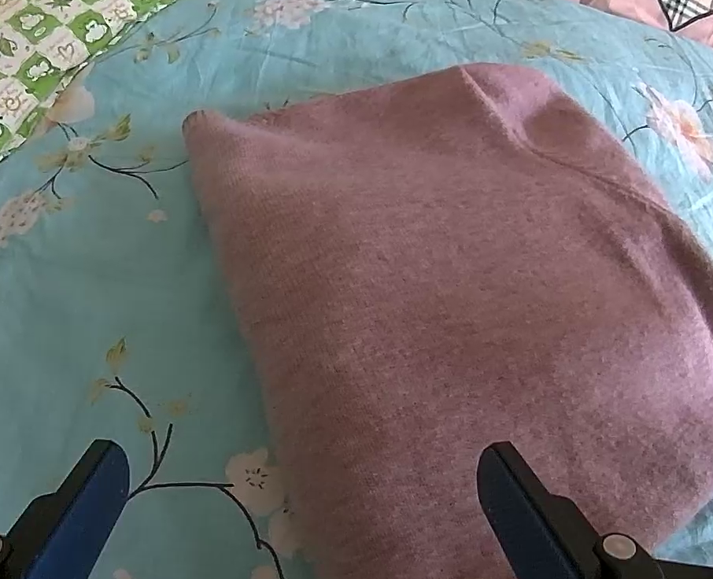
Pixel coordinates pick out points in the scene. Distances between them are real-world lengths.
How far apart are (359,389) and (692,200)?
35.2 cm

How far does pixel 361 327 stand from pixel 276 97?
0.828 feet

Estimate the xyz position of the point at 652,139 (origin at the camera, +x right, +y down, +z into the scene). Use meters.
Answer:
(0.261, -0.132, 0.353)

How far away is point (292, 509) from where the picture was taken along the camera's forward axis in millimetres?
156

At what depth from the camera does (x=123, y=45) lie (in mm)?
383

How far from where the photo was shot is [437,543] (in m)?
0.129

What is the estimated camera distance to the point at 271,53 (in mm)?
377

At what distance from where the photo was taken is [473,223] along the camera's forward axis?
0.195 metres

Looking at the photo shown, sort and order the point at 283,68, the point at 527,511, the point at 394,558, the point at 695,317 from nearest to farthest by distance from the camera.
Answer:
the point at 527,511, the point at 394,558, the point at 695,317, the point at 283,68

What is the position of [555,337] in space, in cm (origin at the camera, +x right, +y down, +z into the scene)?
(7.2, 1.7, 16.4)

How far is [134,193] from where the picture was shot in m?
0.285

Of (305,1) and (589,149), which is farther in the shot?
(305,1)

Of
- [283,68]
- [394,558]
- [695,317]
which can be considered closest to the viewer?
[394,558]

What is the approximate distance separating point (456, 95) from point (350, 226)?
13.8cm

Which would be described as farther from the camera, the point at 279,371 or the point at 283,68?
the point at 283,68

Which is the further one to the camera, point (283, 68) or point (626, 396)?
point (283, 68)

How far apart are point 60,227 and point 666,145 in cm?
48.1

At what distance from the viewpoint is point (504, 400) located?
0.151 metres

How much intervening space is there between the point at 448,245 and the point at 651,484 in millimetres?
120

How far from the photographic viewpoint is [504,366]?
6.18 inches

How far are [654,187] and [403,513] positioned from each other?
0.677ft

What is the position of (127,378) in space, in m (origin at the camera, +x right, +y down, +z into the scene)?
(-0.104, 0.041, 0.201)

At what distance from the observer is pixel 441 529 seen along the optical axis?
0.428ft
